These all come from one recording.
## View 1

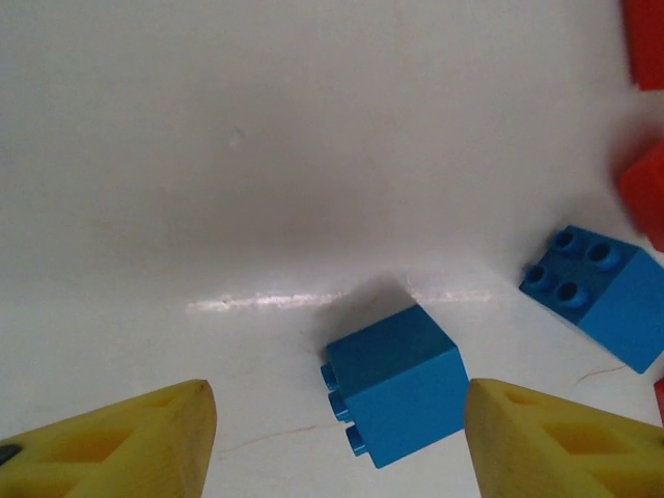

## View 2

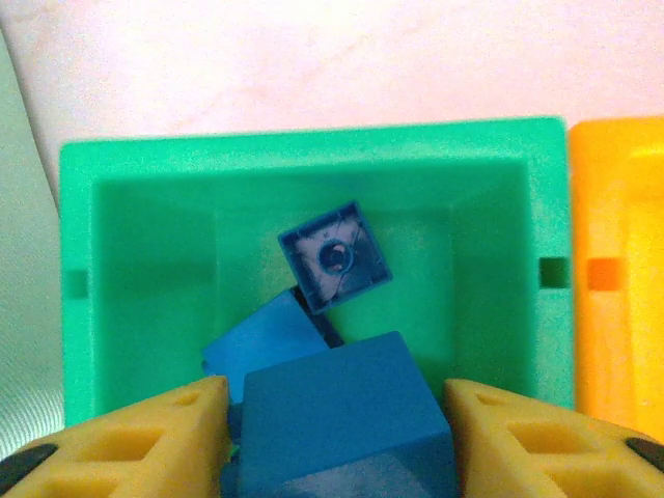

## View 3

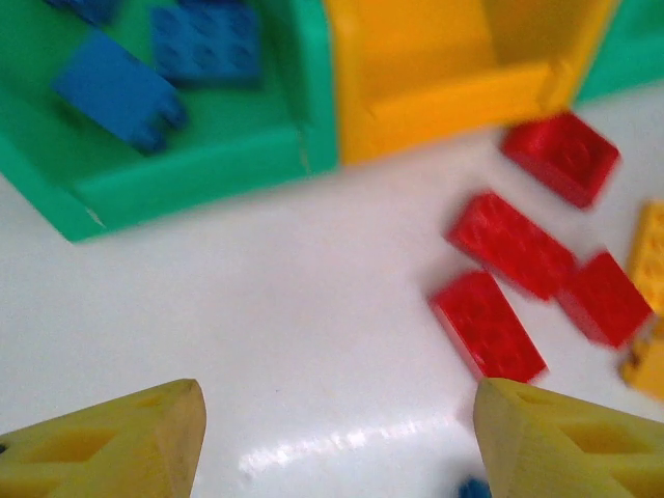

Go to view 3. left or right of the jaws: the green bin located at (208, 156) left
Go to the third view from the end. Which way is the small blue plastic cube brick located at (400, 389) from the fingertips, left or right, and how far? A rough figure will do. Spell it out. right two centimetres
